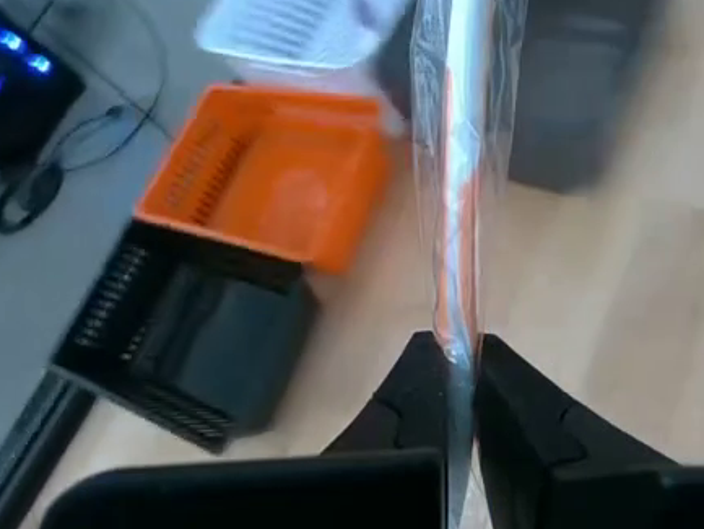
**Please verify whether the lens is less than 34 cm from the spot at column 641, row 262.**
Yes.

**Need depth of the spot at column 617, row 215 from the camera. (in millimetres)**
284 mm.

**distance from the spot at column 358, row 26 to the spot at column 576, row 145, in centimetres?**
21.4 cm.

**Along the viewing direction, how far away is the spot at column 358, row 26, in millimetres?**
427 mm.

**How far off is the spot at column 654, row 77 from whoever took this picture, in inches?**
12.0 in.

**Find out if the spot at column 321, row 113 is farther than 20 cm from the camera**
Yes.

